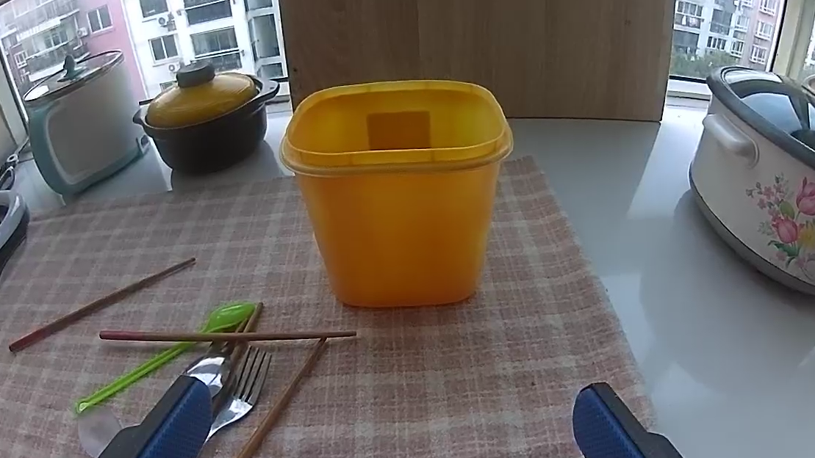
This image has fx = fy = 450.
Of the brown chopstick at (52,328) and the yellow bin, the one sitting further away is the brown chopstick.
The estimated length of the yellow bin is 17cm.
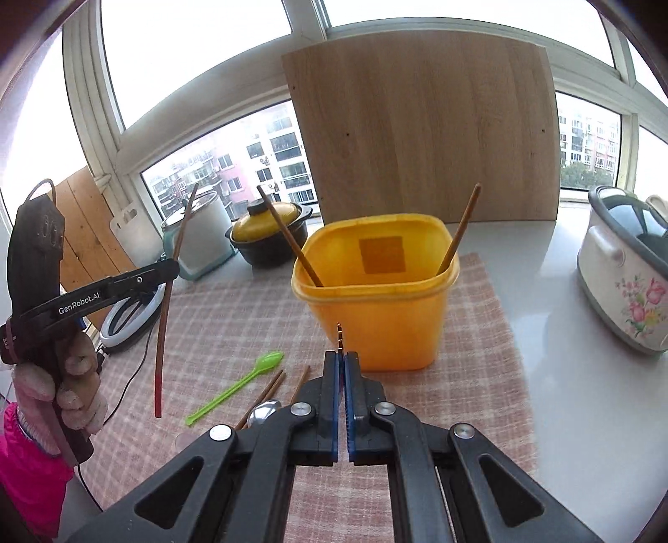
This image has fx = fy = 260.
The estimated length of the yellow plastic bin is 17cm.
